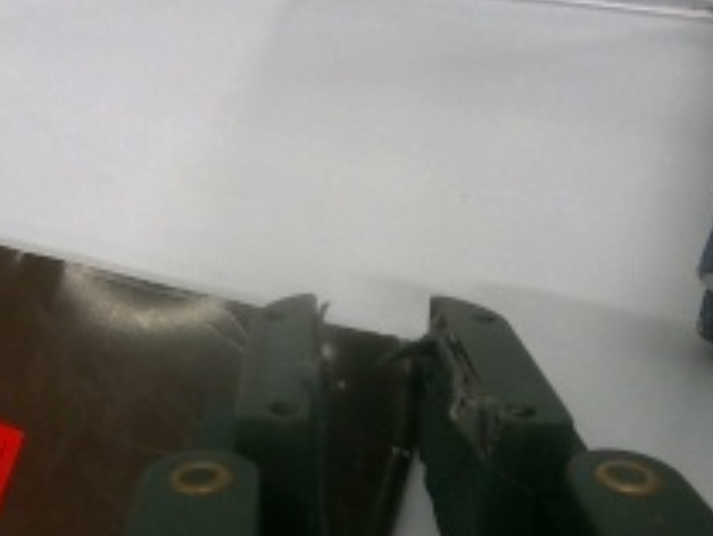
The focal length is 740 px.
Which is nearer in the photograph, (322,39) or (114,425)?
(114,425)

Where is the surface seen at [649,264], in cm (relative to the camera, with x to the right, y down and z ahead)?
(4.3, 0.0, 11.2)

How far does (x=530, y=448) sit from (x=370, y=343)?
3.8cm

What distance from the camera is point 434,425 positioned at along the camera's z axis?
0.086 metres

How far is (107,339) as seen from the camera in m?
0.123

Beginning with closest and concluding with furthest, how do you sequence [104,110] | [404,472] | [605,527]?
[605,527], [404,472], [104,110]

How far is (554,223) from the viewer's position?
0.387 ft

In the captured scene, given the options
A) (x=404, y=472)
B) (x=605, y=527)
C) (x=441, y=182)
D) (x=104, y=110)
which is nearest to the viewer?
(x=605, y=527)

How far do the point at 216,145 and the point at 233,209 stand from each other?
0.047 feet

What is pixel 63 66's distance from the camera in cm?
15.3

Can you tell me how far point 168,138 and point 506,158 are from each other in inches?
2.45

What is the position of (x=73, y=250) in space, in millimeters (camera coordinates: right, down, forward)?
(-53, -3, 136)

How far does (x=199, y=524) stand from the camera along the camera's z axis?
0.060 m

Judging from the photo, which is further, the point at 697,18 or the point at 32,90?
the point at 32,90

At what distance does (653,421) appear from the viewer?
10.4 centimetres

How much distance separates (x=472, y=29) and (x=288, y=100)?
0.035 m

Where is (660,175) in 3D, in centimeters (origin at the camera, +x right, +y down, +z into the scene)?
(4.6, -1.4, 11.7)

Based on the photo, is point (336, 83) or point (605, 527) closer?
point (605, 527)

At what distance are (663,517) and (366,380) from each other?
0.040 m

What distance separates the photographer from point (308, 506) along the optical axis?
71 mm

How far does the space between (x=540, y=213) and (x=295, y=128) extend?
46 mm

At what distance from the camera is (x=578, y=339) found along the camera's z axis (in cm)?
11.1

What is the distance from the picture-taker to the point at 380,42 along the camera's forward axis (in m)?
0.137
